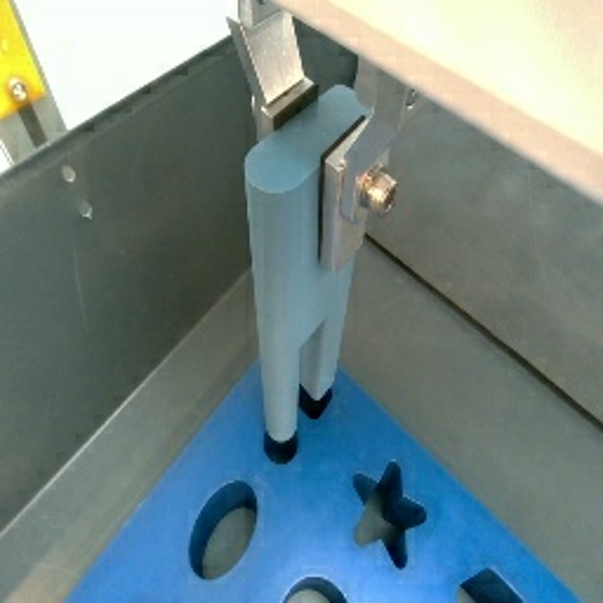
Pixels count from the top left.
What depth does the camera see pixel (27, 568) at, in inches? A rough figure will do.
9 inches

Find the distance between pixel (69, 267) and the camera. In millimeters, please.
236 millimeters

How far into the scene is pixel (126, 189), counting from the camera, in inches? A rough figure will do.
10 inches

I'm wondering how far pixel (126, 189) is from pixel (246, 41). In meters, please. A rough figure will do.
0.17 meters

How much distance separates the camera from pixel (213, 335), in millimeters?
327 millimeters

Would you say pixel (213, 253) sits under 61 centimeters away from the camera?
yes

